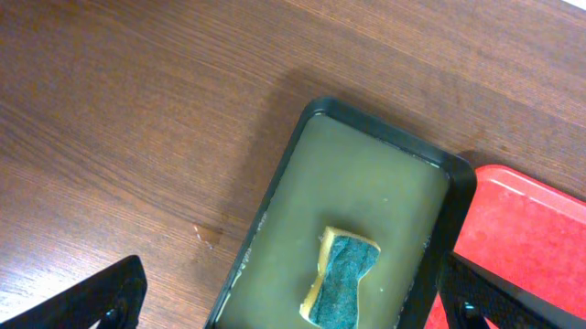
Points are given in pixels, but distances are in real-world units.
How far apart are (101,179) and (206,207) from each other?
0.112 metres

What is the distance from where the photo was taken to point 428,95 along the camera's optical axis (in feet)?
1.123

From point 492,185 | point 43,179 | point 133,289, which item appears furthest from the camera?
point 492,185

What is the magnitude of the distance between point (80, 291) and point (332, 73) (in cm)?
31.2

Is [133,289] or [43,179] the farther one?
[43,179]

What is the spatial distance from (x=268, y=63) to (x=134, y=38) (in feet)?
0.489

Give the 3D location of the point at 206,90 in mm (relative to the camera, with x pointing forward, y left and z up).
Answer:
(323, 95, 81)

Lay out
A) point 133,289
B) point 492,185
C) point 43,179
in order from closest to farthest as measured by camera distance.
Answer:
point 133,289
point 43,179
point 492,185

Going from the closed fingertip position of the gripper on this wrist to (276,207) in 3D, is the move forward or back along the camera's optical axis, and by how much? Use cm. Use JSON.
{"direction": "forward", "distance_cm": 21.7}

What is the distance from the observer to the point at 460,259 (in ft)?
0.281

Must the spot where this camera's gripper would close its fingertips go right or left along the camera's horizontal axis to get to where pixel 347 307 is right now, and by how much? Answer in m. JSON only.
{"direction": "right", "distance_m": 0.052}

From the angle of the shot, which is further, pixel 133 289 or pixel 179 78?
pixel 179 78

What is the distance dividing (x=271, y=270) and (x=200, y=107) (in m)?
0.189

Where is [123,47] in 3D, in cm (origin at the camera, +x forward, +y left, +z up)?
(32.0, 18.6, 12.9)

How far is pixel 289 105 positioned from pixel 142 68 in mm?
165

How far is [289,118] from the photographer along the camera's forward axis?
327 mm

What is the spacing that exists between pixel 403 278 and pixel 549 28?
1.163ft

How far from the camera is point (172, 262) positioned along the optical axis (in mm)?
303

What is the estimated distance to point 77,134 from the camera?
308mm

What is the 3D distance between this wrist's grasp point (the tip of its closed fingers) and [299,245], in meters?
0.221

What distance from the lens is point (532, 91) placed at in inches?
13.90

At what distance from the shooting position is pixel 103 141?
30.9 cm

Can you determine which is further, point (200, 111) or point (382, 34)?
point (382, 34)

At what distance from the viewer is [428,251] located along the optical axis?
0.314 m

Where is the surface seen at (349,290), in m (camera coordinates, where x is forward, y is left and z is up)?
(0.286, -0.053, -0.121)

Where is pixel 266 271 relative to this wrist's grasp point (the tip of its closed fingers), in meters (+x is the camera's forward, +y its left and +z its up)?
(0.210, 0.027, -0.076)

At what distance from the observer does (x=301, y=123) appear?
30.3cm
